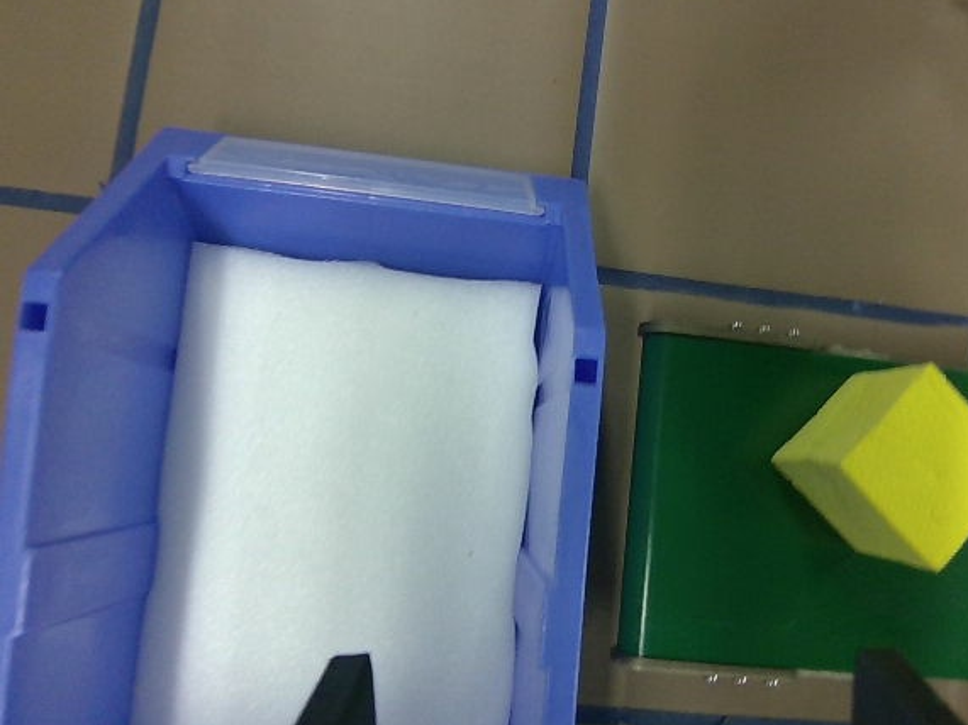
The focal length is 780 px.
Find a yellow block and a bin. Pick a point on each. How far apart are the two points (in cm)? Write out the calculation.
Yellow block: pixel (904, 464), depth: about 30.7 cm
Bin: pixel (577, 541), depth: about 27.8 cm
Gap across the image: about 13.1 cm
Depth gap = 30.7 - 27.8 = 2.9 cm
Total distance = sqrt(gap across the image^2 + depth gap^2) = sqrt(13.1^2 + 2.9^2) = 13.4 cm
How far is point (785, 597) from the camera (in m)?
0.353
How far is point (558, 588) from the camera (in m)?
0.276
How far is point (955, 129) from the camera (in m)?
0.461
